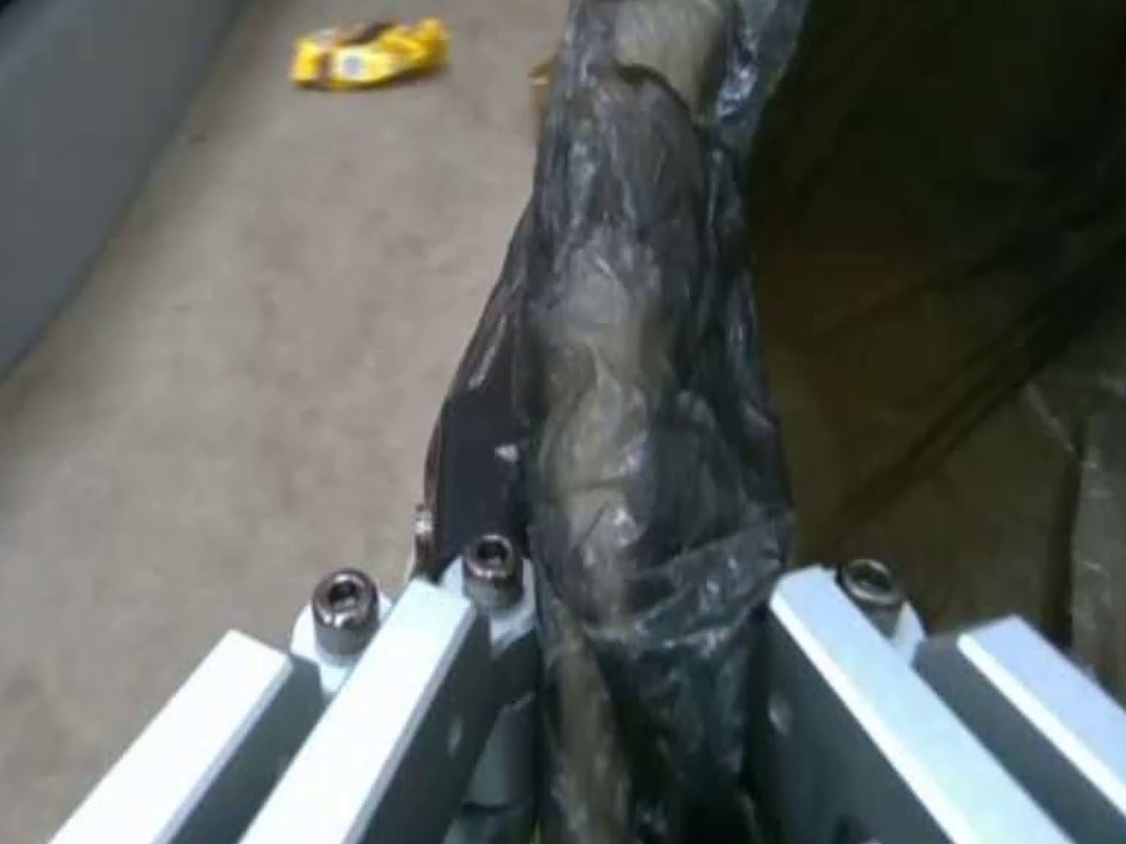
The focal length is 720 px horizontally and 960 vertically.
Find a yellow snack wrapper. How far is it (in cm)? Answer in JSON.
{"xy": [368, 55], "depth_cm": 87.0}
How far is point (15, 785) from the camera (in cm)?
43.9
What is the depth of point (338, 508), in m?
0.55
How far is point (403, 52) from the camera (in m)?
0.87
